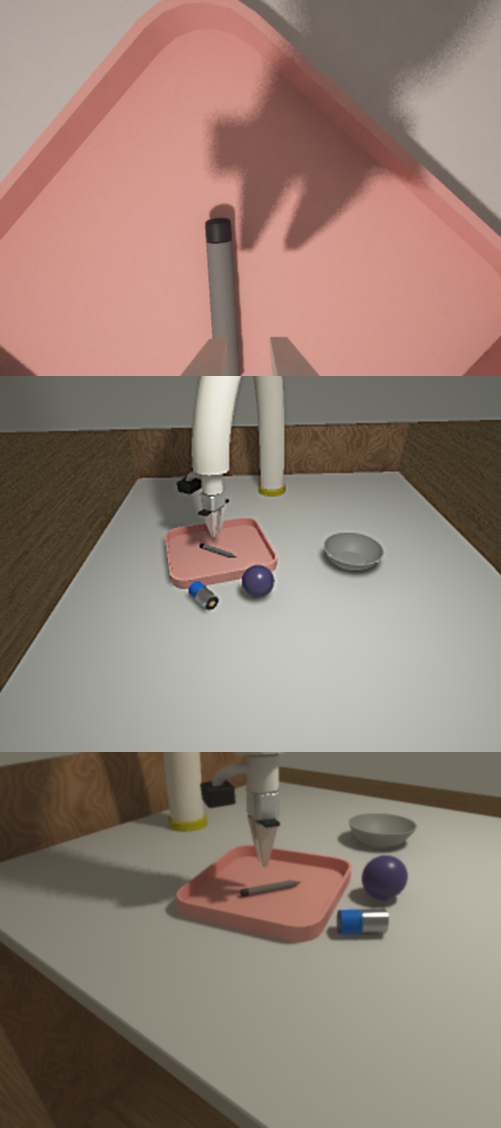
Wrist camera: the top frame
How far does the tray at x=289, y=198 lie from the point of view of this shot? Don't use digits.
Fourteen centimetres.
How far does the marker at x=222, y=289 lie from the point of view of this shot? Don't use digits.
Thirteen centimetres.
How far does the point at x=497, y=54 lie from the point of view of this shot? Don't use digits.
Fourteen centimetres.
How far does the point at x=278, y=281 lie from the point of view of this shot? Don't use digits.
Fourteen centimetres.
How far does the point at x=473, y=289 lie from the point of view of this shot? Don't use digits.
Fourteen centimetres.
